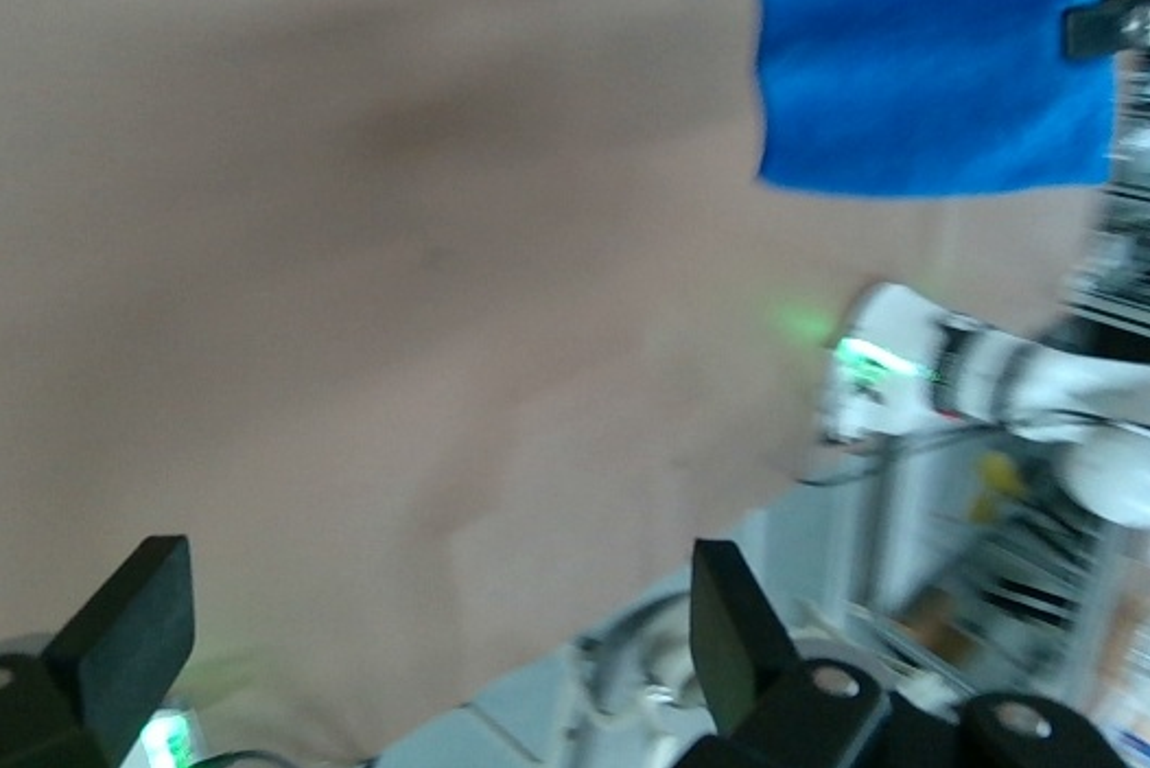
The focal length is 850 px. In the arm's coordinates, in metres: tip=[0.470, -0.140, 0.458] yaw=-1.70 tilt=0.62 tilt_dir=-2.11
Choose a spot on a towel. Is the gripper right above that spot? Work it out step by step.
Towel: pixel (925, 40)
Going straight down, the gripper lands at: (74, 179)
Gap right in the picture: about 0.349 m
Gap up in the picture: about 0.082 m
Picture right, in the arm's axes = (cos(yaw), sin(yaw)) = (cos(-1.70), sin(-1.70)) = (-0.129, -0.992)
Picture up, in the arm's axes = (-sin(yaw), cos(yaw)) = (0.992, -0.129)
Move = gap right * picture right + gap up * picture up = 0.349 * (-0.129, -0.992) + 0.082 * (0.992, -0.129) = (0.036, -0.357) m
Target = tip + move = (0.470, -0.140) + (0.036, -0.357) = (0.506, -0.497) m
Distance to move = sqrt(0.036^2 + (-0.357)^2) = 0.359 m
Lined up (within 0.02 m)? 0.359 >= 0.02, so no
